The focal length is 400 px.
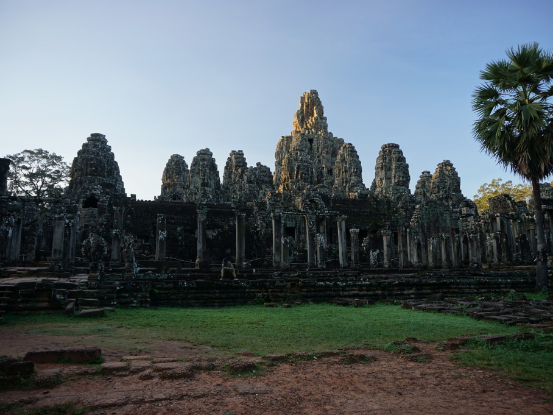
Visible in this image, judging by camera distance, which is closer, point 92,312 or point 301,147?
point 92,312

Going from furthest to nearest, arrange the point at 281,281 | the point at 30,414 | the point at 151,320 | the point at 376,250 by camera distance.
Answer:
the point at 376,250 → the point at 281,281 → the point at 151,320 → the point at 30,414

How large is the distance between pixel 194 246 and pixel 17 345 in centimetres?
2314

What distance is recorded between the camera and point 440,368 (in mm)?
5078

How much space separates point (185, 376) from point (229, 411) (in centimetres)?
108

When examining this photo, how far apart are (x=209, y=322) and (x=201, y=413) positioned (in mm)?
4914

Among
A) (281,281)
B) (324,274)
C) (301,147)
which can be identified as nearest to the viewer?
(281,281)

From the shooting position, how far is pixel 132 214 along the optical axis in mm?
28259

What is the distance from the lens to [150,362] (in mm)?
4987

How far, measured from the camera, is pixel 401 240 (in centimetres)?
2321

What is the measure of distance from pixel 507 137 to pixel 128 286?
14.0 m

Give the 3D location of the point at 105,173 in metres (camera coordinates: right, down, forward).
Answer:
(-10.76, -2.15, 25.62)

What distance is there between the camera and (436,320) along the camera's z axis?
8739 millimetres

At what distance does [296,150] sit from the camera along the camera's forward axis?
125 ft

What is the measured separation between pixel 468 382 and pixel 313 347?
7.75 ft

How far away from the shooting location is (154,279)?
11.7 meters

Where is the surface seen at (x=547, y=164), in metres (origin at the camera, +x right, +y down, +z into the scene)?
(9.90, -1.58, 14.33)

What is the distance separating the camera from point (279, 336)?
6974 millimetres

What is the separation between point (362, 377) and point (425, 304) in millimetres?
7210

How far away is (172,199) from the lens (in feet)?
125

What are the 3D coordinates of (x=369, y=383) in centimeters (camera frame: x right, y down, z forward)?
(106, 201, 455)

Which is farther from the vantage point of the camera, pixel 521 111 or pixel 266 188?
pixel 266 188

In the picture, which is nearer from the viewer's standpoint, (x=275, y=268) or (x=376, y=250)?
(x=275, y=268)
